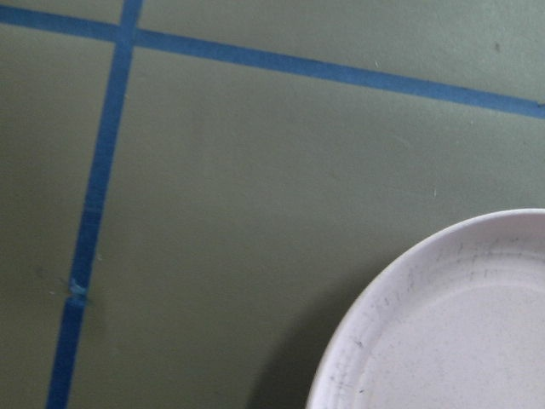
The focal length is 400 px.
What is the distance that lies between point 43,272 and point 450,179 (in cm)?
21.9

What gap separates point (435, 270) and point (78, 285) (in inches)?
6.94

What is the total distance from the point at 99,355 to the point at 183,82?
145 mm

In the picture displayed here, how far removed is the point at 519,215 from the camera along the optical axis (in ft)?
0.621

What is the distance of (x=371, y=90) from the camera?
0.722ft

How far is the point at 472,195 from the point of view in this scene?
0.725ft

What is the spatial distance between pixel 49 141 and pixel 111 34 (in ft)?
0.211

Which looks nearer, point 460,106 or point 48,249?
point 48,249

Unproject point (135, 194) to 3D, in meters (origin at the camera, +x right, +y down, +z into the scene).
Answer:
(-0.070, -0.006, 0.203)

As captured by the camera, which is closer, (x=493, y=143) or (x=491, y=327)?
(x=491, y=327)

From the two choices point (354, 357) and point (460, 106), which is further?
point (460, 106)

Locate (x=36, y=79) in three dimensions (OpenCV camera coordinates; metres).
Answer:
(-0.122, -0.065, 0.203)

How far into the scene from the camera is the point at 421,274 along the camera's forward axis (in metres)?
0.191

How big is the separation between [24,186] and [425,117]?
0.215m

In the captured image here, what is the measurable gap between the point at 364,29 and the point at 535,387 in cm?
21.2

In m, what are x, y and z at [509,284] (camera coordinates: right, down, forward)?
(0.124, 0.040, 0.206)

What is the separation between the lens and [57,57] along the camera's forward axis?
0.672 ft

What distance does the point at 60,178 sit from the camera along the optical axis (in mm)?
200

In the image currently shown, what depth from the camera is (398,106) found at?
22.1 cm

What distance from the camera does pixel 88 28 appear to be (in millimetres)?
207

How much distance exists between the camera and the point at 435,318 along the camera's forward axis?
20.1 cm
